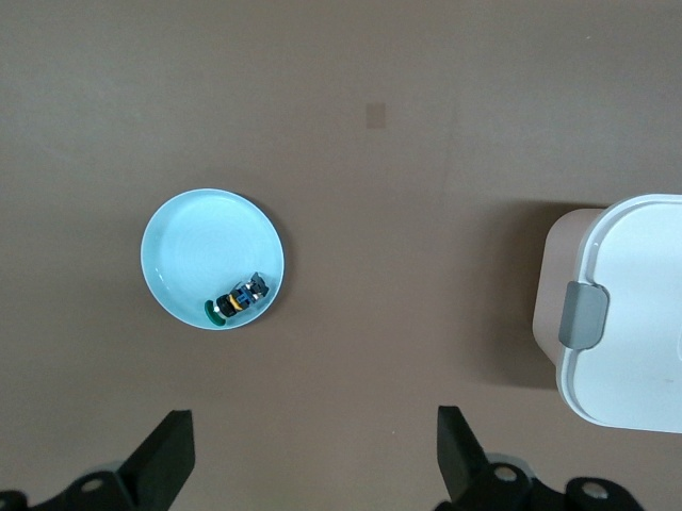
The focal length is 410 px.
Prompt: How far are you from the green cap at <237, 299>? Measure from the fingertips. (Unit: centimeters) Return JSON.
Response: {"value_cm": 36.5}

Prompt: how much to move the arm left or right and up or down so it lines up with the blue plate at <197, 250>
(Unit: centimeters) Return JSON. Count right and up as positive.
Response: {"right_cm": -18.2, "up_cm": 4.1}

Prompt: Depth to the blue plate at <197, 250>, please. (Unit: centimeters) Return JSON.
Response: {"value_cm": 54.0}

